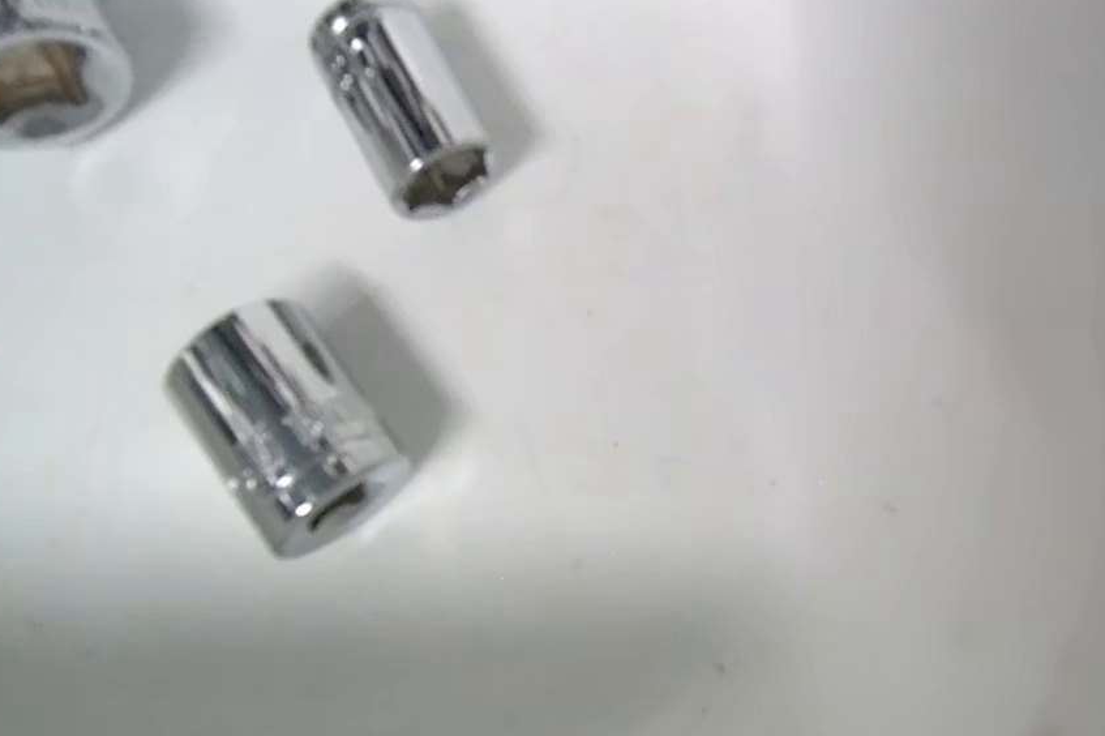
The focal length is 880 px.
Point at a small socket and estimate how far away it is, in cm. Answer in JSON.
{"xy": [405, 105], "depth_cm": 9.9}
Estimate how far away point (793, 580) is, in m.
0.095
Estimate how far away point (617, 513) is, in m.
0.099
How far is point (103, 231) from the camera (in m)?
0.103
